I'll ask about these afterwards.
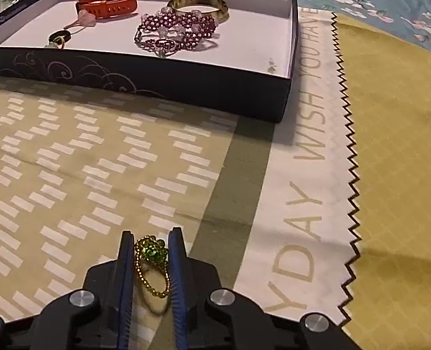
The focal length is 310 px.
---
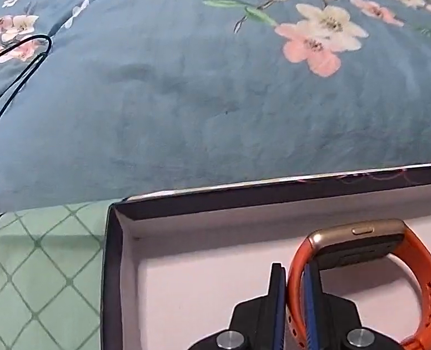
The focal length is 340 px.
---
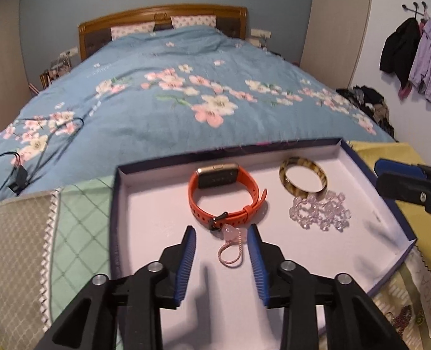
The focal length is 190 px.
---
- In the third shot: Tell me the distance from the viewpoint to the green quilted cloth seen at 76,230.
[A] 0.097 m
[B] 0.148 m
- [B] 0.148 m
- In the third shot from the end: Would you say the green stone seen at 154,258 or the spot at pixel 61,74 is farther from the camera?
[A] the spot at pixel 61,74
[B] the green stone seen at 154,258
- [A] the spot at pixel 61,74
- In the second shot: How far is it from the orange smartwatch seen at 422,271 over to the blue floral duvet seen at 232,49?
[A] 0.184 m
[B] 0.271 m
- [B] 0.271 m
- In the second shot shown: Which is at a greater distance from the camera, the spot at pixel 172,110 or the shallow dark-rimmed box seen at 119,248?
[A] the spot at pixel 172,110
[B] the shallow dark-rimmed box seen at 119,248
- [A] the spot at pixel 172,110
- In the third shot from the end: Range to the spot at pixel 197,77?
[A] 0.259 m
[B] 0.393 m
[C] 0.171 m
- [C] 0.171 m
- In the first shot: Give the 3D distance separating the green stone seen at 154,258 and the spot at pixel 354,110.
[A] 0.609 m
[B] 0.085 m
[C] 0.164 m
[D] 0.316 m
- [C] 0.164 m
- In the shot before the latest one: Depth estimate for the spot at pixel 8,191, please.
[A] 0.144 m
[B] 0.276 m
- [B] 0.276 m
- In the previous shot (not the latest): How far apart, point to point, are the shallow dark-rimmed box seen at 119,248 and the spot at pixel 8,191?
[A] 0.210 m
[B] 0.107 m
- [A] 0.210 m
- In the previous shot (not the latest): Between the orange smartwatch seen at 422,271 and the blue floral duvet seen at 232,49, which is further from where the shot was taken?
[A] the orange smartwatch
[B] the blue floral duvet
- [B] the blue floral duvet
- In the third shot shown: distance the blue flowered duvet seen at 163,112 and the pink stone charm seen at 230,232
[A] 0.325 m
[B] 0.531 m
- [A] 0.325 m
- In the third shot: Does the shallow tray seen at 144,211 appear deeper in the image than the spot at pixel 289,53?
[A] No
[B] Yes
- [A] No
